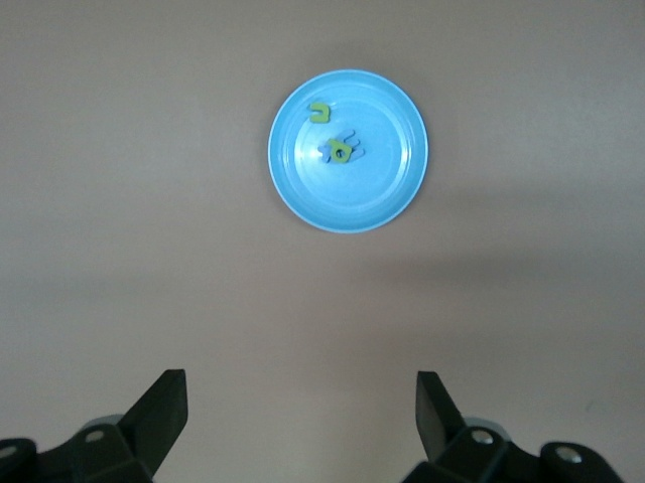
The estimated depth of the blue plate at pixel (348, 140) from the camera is 0.50 m.
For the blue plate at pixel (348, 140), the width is 0.20 m.
